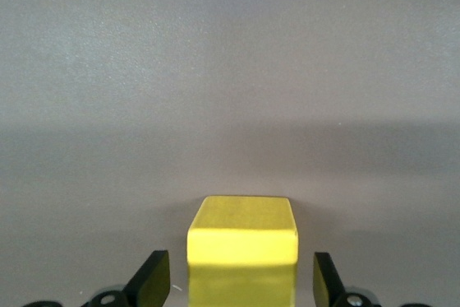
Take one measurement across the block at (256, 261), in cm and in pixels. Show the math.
True size: about 4.9 cm
Opposite edges: (188, 260), (297, 262)
Size in pixels = sqrt((297 - 188)^2 + (262 - 260)^2) = 109 px
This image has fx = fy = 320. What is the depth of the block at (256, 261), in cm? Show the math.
Distance from the camera = focal length * true size / size in pixels = 320 * 4.9 / 109 = 14.4 cm
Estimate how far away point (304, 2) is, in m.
0.171
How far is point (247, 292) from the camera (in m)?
0.144
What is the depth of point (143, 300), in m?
0.122
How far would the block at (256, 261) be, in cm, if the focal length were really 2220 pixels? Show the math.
Distance from the camera = focal length * true size / size in pixels = 2220 * 4.9 / 109 = 99.8 cm
